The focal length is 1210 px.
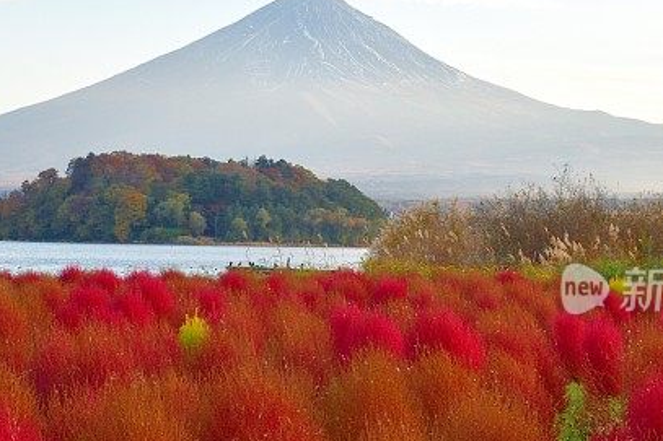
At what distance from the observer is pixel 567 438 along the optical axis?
926cm

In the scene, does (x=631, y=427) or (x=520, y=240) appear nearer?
(x=631, y=427)

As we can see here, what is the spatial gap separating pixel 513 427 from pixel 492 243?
1935 centimetres

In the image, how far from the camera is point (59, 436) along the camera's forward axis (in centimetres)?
665

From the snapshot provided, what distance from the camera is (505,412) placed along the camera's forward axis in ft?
21.8

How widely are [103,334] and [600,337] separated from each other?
14.6 ft

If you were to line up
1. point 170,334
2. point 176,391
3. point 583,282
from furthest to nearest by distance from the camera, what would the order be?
point 583,282 > point 170,334 > point 176,391

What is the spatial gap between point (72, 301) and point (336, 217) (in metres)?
33.6

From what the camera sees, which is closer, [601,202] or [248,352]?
[248,352]

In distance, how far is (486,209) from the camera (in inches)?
1032

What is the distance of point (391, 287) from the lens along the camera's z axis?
1494cm

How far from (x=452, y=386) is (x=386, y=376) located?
602mm

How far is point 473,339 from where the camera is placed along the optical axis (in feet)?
32.9

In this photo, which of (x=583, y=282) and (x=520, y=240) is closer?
(x=583, y=282)

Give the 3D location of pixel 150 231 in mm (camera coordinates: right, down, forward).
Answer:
(-8317, 522, 55240)

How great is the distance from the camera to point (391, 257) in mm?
25672

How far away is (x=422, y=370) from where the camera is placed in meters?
8.50

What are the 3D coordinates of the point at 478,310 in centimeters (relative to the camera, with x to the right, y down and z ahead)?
(164, 101, 1363)

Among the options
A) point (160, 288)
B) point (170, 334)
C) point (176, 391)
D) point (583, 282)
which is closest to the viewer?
point (176, 391)

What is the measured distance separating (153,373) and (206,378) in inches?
34.9

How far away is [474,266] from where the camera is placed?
2397cm

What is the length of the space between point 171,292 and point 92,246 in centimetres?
4124

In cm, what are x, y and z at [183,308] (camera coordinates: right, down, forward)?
(-165, 98, 1334)
